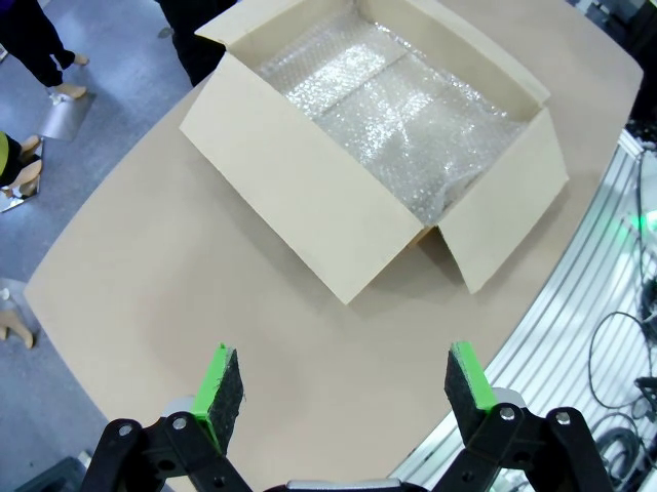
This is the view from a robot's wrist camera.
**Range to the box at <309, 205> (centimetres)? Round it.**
about 42 centimetres

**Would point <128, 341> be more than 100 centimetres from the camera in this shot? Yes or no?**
no

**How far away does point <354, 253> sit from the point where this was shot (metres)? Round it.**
about 0.41 metres

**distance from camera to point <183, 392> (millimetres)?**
about 444 millimetres

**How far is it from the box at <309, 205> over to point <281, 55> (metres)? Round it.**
about 0.27 metres

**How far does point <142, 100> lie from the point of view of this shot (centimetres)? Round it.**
about 155 centimetres

